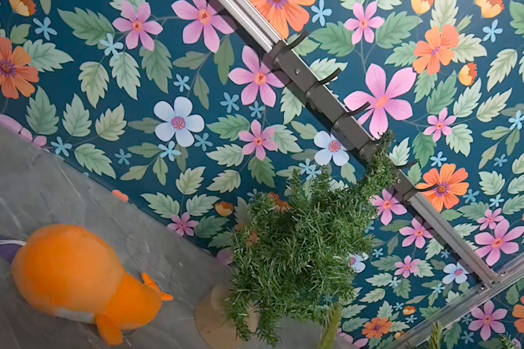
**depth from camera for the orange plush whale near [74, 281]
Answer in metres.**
0.429 metres.

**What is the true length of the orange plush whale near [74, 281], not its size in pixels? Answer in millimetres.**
170 millimetres.

